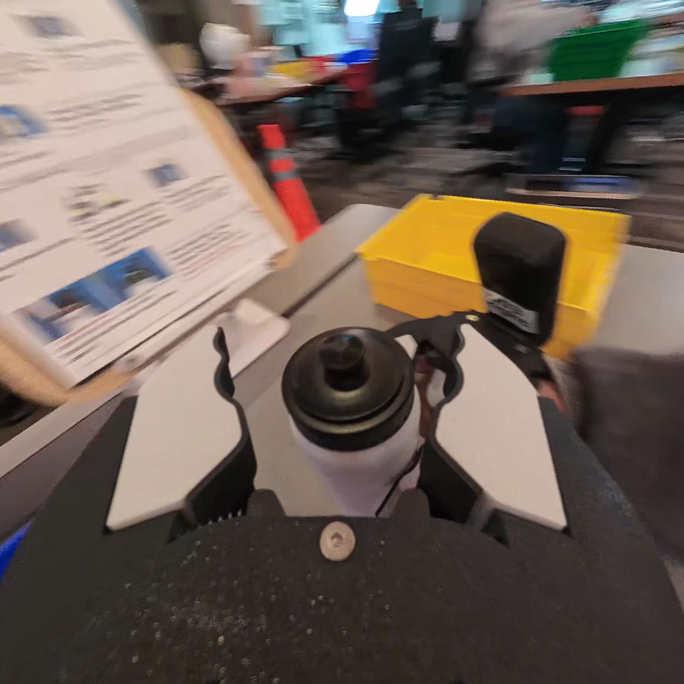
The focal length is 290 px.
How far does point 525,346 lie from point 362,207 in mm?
676

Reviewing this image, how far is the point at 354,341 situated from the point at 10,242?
336 millimetres

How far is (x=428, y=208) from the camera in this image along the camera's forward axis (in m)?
0.520

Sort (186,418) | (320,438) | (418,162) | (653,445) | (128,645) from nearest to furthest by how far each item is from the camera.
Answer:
1. (128,645)
2. (186,418)
3. (320,438)
4. (653,445)
5. (418,162)

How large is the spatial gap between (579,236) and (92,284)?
607mm

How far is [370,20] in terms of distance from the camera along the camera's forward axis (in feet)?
10.197

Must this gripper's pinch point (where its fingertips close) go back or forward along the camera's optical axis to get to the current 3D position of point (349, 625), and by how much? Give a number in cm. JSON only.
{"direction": "back", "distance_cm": 10.3}

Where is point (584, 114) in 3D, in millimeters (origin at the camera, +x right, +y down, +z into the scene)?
(1469, -1378, 1738)

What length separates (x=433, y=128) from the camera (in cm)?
350.0

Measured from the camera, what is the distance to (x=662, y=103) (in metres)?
2.376

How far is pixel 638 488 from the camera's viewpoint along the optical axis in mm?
219

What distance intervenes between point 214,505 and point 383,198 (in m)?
2.649

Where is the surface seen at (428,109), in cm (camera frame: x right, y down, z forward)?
(117.0, -314.9, 388.8)

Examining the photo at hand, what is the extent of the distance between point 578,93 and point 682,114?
7.551 ft

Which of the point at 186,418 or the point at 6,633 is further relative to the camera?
the point at 186,418

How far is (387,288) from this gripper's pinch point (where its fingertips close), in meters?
0.310

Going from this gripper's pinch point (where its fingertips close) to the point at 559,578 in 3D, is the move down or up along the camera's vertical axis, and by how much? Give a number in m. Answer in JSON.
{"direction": "down", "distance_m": 0.049}

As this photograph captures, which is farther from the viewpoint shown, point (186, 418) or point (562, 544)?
point (186, 418)

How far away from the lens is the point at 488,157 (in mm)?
2493

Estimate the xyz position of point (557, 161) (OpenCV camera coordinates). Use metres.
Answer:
(1.243, -1.041, 1.656)

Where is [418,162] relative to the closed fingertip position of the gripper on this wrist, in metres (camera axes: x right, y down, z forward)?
(0.753, -1.758, 2.680)

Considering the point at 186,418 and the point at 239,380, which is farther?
the point at 239,380

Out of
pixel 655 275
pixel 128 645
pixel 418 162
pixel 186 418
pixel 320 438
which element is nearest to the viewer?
pixel 128 645

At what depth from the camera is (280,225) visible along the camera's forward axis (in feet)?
1.327

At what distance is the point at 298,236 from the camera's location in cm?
200.0

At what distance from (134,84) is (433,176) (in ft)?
8.844

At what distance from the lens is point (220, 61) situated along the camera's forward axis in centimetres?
229.2
